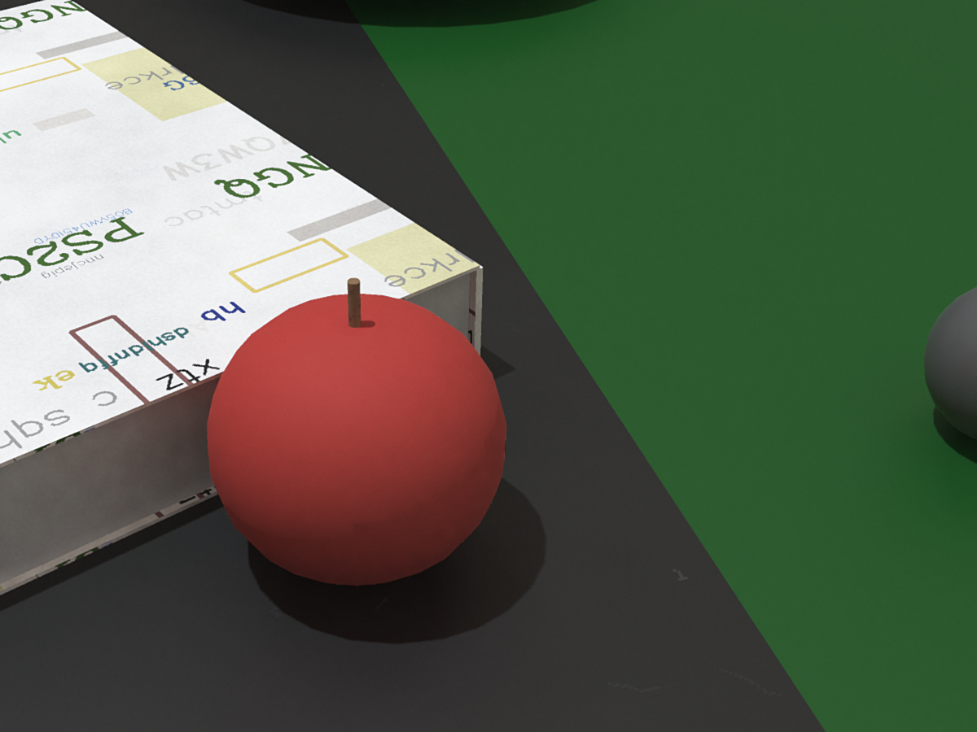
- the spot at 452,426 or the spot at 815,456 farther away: spot at 815,456
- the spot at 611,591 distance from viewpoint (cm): 32.6
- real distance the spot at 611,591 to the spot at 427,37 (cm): 29.7
